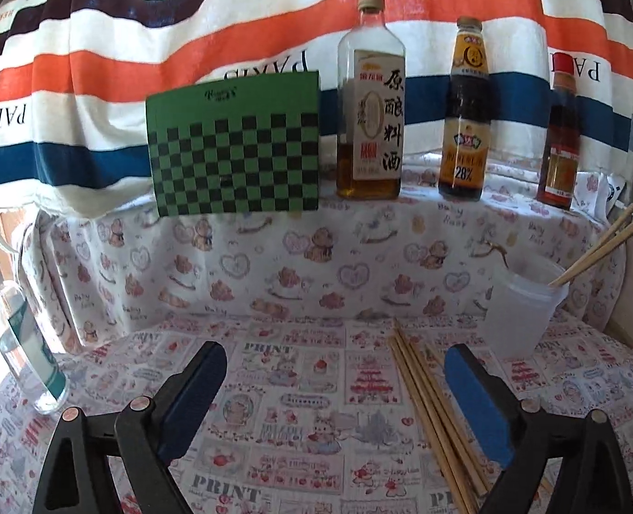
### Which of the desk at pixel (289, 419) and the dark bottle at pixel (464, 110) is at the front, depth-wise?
the desk

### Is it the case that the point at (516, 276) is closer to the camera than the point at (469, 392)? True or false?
false

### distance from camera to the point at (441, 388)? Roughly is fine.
about 0.23 m

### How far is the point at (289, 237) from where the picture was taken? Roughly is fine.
about 0.30 m

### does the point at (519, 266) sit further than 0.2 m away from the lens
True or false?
true

